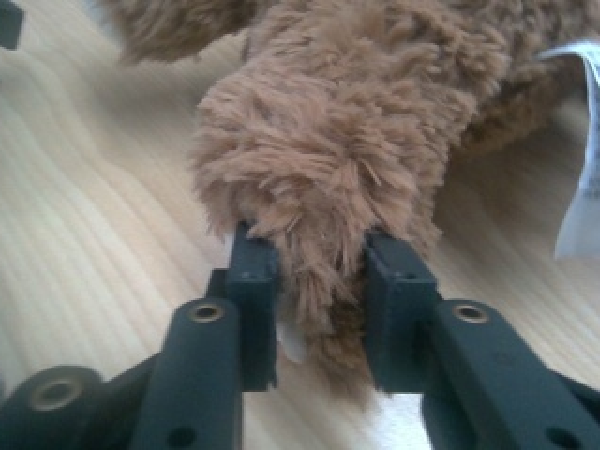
Question: From where this photo was taken, how far away is point [308, 402] in m?
Answer: 0.130 meters

Question: Which is farther away in this picture, point [407, 329] or point [462, 203]?
Answer: point [462, 203]

Question: Which one's nearer, point [587, 25] or point [119, 259]?
Answer: point [587, 25]

Question: Is point [141, 210] more remote from the camera than point [413, 160]? Answer yes or no.
Answer: yes

